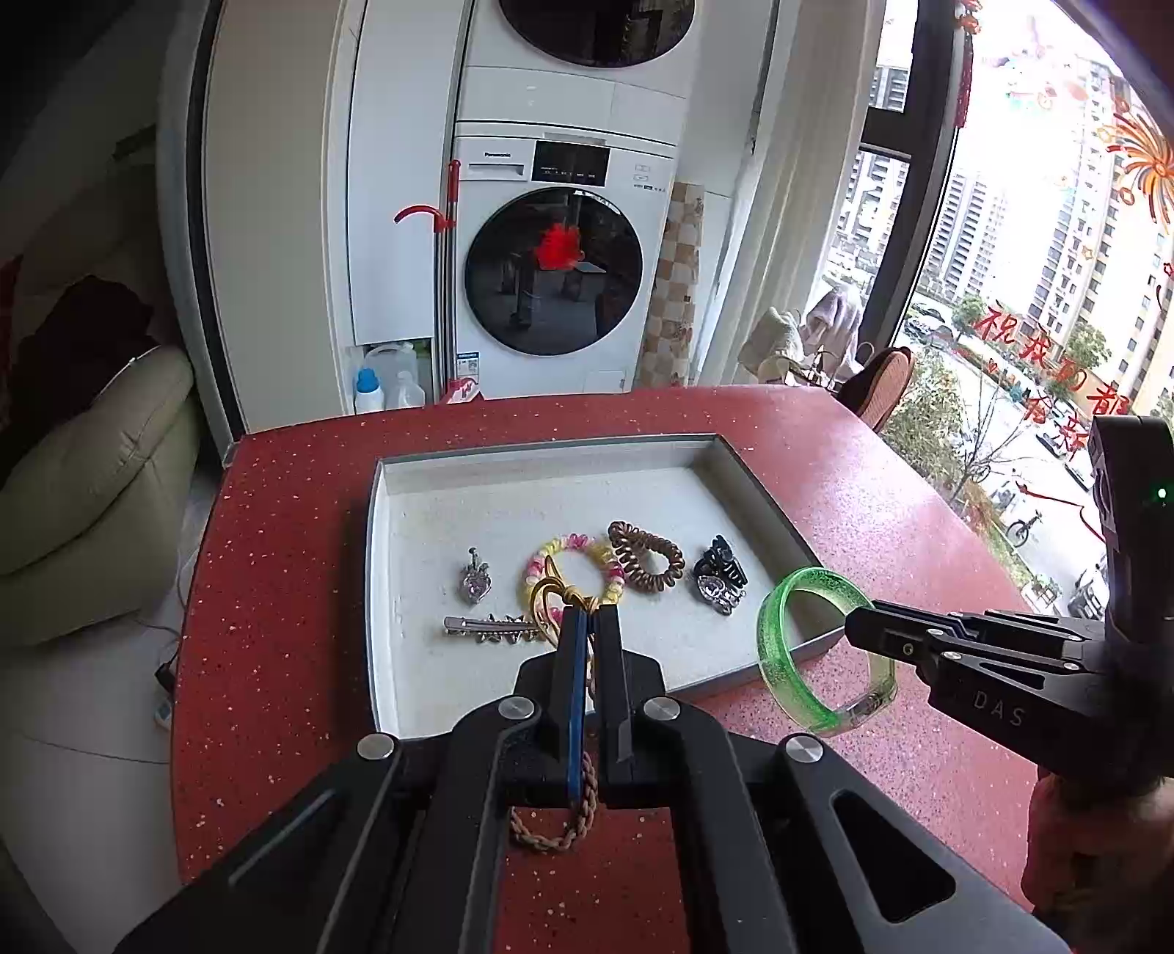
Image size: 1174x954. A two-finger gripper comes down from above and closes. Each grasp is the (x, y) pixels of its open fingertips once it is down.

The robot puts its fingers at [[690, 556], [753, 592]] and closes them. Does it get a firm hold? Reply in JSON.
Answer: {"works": true}

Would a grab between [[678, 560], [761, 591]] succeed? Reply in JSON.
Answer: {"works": false, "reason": "blocked"}

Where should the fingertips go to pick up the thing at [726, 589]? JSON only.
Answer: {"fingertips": [[715, 531], [715, 619]]}

